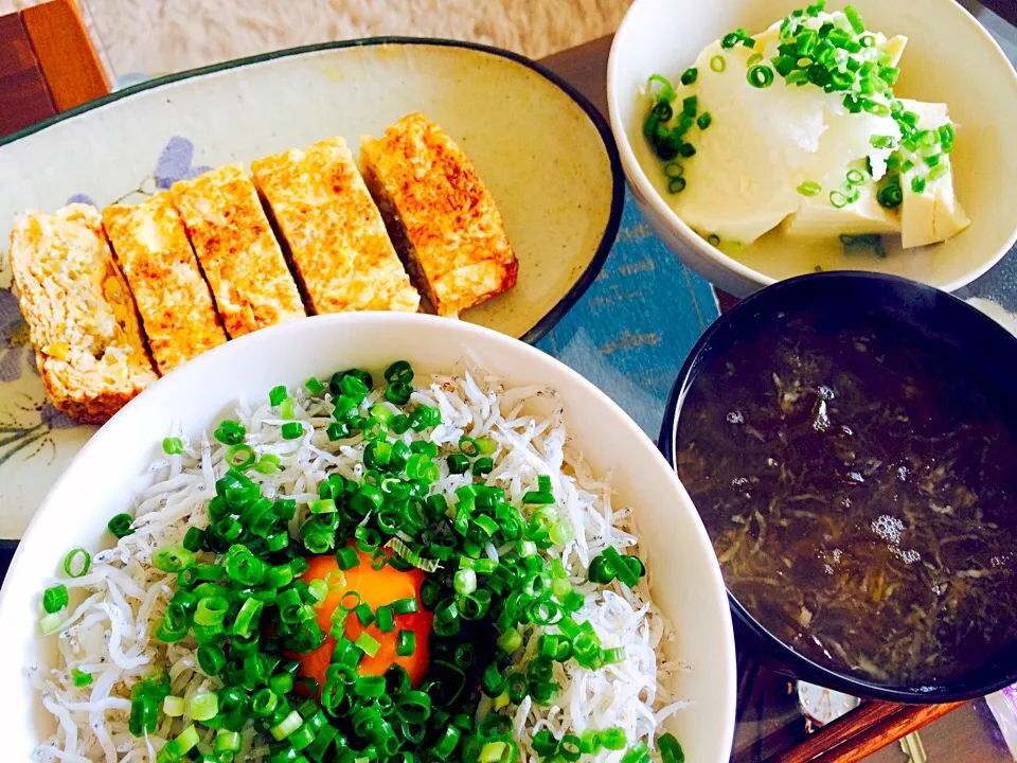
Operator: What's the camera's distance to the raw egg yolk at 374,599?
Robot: The depth of the raw egg yolk at 374,599 is 281 millimeters.
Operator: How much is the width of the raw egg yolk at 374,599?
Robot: To grasp the raw egg yolk at 374,599, the gripper must open about 37 millimeters.
